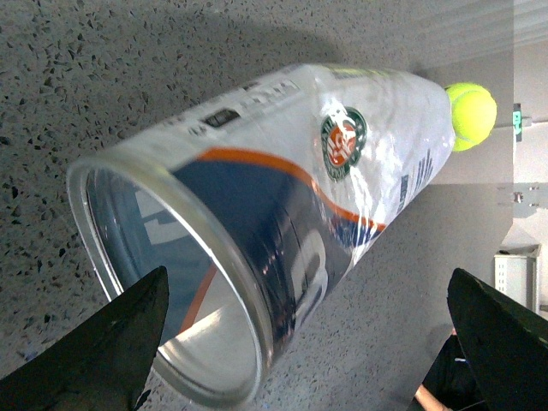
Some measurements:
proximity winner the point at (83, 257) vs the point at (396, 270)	The point at (83, 257).
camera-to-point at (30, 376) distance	6.0 cm.
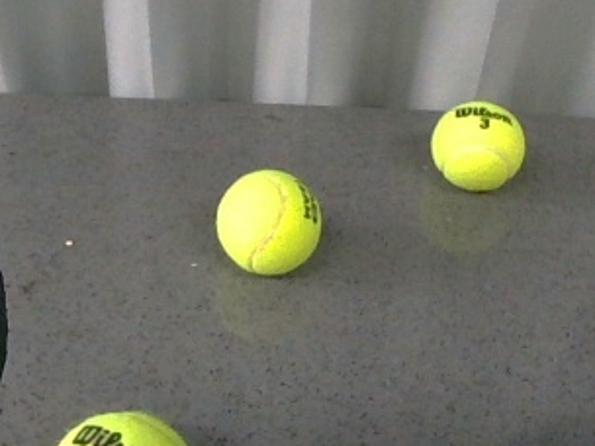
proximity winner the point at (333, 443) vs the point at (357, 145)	The point at (333, 443).
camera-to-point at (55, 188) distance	57.3 cm.
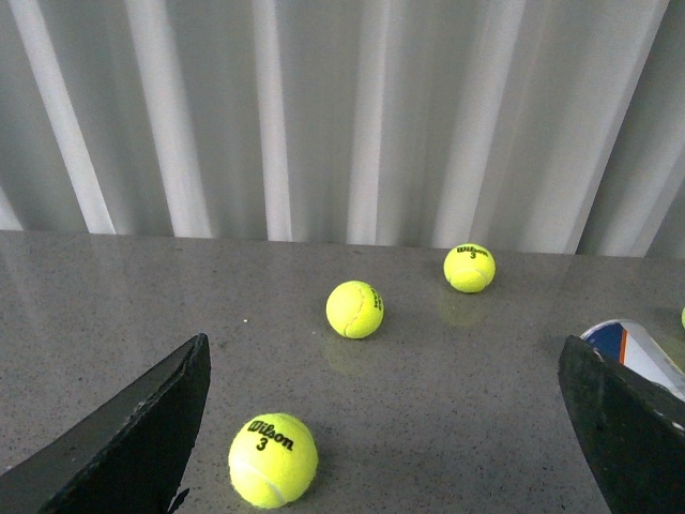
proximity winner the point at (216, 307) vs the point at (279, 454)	The point at (279, 454).
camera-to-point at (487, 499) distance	34.8 cm.
